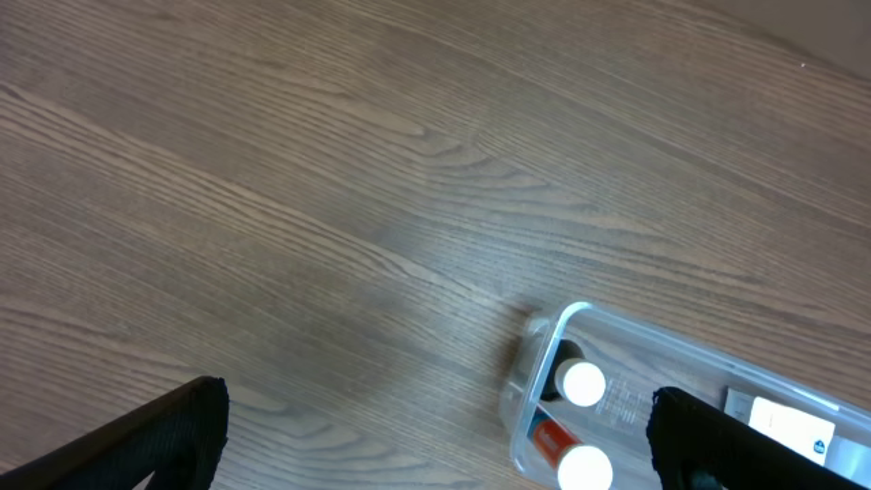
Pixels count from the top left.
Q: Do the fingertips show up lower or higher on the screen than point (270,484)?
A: In the shot, the fingertips appear higher than point (270,484).
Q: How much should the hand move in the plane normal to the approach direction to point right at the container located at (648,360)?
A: It's 20.4 centimeters right and 21.4 centimeters down in the gripper's frame.
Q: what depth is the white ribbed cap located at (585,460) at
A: Close to 27.2 centimeters.
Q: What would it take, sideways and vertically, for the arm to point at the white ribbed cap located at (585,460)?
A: You'd go 9.2 centimeters right and 16.7 centimeters down.
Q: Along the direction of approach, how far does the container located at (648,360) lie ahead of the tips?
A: 26.3 centimeters or so.
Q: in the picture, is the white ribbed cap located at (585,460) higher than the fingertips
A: No.
